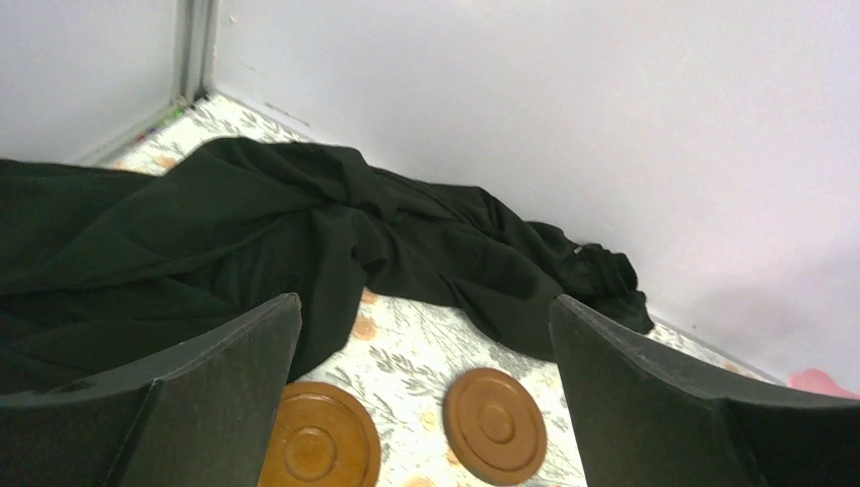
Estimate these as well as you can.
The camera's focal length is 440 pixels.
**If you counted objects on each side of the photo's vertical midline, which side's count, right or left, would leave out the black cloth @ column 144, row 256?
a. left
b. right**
b.

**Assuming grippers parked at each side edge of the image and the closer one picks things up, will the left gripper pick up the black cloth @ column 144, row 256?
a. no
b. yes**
b.

